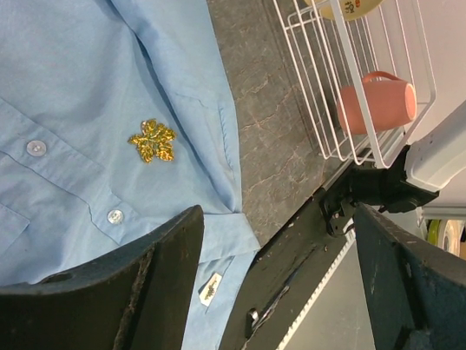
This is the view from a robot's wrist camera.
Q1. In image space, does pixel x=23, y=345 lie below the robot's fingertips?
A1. Yes.

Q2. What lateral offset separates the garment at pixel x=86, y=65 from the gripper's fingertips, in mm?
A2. Around 156 mm to the left.

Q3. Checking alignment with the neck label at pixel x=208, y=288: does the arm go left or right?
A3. The neck label at pixel x=208, y=288? left.

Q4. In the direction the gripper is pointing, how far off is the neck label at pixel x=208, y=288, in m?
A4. The neck label at pixel x=208, y=288 is 0.048 m ahead.

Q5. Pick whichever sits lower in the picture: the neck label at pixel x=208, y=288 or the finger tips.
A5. The neck label at pixel x=208, y=288 is lower in the picture.

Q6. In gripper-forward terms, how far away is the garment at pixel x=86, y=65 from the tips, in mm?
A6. About 157 mm.

